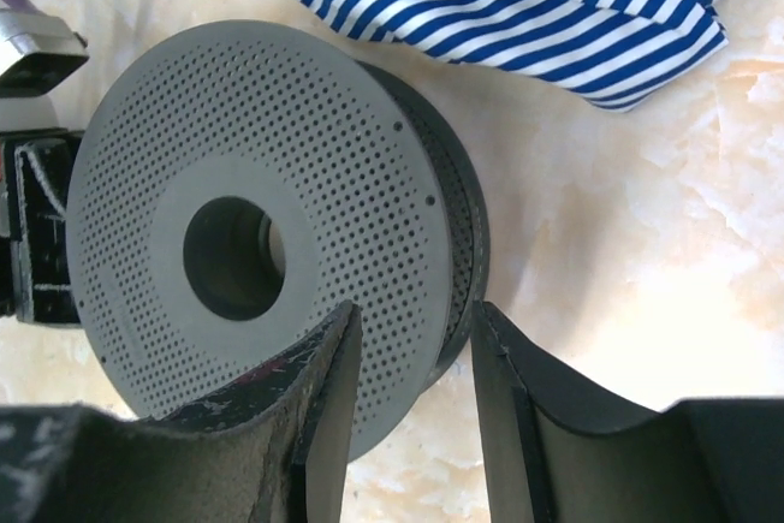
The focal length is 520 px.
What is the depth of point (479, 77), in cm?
24.8
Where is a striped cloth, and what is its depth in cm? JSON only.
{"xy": [586, 17], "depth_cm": 19.9}
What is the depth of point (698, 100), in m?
0.219
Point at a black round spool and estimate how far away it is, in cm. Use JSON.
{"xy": [260, 138], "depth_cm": 21.3}
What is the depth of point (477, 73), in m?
0.248
